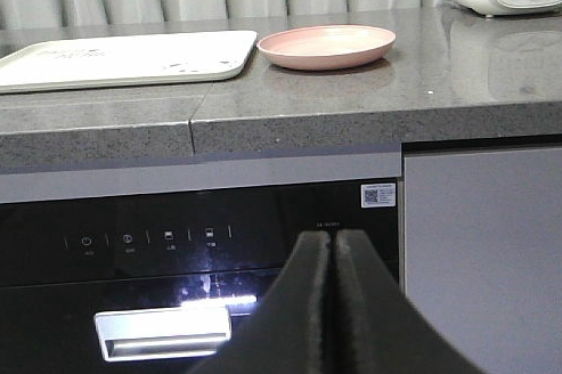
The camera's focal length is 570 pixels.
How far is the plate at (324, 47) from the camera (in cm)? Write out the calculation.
True size ≈ 19.1 cm
Edge pixels: (258, 47), (391, 47)
Size in the image = 391 - 258 = 133 px
Distance = focal length × true size / size in the image = 570 × 19.1 / 133 = 81.9 cm
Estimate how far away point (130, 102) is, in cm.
67.9
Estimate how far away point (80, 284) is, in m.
0.69
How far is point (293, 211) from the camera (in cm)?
66.2
